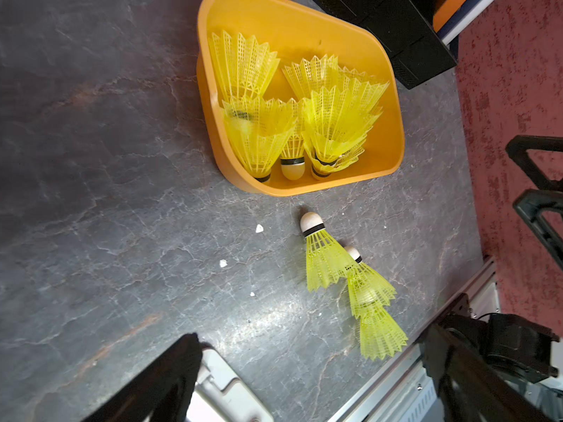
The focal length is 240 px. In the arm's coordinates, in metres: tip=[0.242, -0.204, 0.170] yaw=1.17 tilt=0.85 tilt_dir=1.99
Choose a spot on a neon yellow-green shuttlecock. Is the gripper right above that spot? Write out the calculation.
Neon yellow-green shuttlecock: pixel (245, 62)
Where the gripper would land: (208, 285)
Error right in the picture ≈ 0.009 m
Error up in the picture ≈ 0.181 m
Picture right, in the arm's axes = (cos(yaw), sin(yaw)) = (cos(1.17), sin(1.17)) = (0.390, 0.921)
Picture up, in the arm's axes = (-sin(yaw), cos(yaw)) = (-0.921, 0.390)
Move = error right * picture right + error up * picture up = 0.009 * (0.390, 0.921) + 0.181 * (-0.921, 0.390) = (-0.163, 0.079) m
New position = tip + move = (0.242, -0.204) + (-0.163, 0.079) = (0.079, -0.125) m
Distance to move = sqrt((-0.163)^2 + 0.079^2) = 0.181 m
Lined up (within 0.02 m)? 0.181 >= 0.02, so no
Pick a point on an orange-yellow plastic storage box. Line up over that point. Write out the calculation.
Orange-yellow plastic storage box: pixel (302, 32)
Where the gripper would land: (208, 285)
Error right in the picture ≈ 0.071 m
Error up in the picture ≈ 0.243 m
Picture right, in the arm's axes = (cos(yaw), sin(yaw)) = (cos(1.17), sin(1.17)) = (0.390, 0.921)
Picture up, in the arm's axes = (-sin(yaw), cos(yaw)) = (-0.921, 0.390)
Move = error right * picture right + error up * picture up = 0.071 * (0.390, 0.921) + 0.243 * (-0.921, 0.390) = (-0.196, 0.160) m
New position = tip + move = (0.242, -0.204) + (-0.196, 0.160) = (0.046, -0.044) m
Distance to move = sqrt((-0.196)^2 + 0.160^2) = 0.253 m
Lined up before moving (within 0.02 m)? 0.253 >= 0.02, so no
